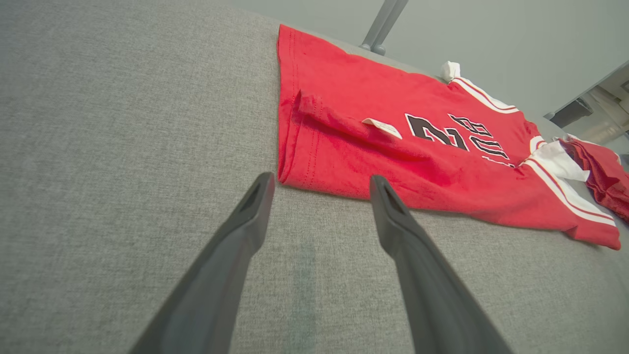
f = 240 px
Now find how far the point at (151,204) is from the point at (461,253). I need it in centimeters. Leave out the unit. 22.3
Now find how far the point at (297,212) is from the point at (320,330). I need it in centimeters. Leave out the unit. 6.9
Now find how far the point at (294,298) is from the point at (567,69). I need it in centimeters. Leave out the unit. 119.5
Please tell me the depth of the point at (320,330) as seen from the camera. I need it in centimeters. Leave out the unit. 13.1
